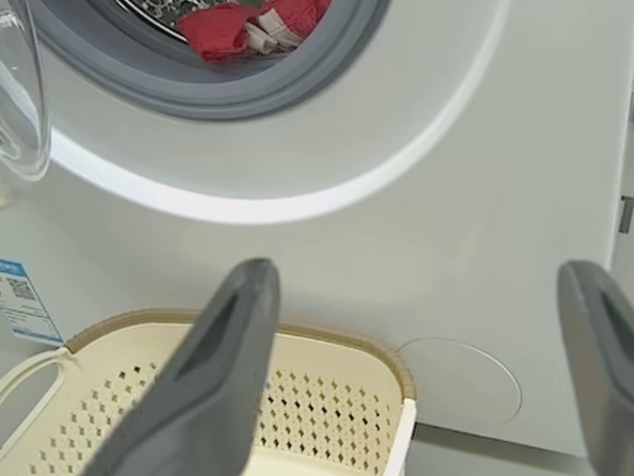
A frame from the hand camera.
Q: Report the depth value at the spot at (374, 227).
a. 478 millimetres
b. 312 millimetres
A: a. 478 millimetres
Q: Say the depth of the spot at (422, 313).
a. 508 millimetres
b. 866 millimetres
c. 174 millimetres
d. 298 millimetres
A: a. 508 millimetres
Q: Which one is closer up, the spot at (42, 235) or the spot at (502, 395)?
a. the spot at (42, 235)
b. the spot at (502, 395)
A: b. the spot at (502, 395)
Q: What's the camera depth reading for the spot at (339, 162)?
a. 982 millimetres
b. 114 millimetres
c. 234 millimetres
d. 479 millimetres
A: d. 479 millimetres
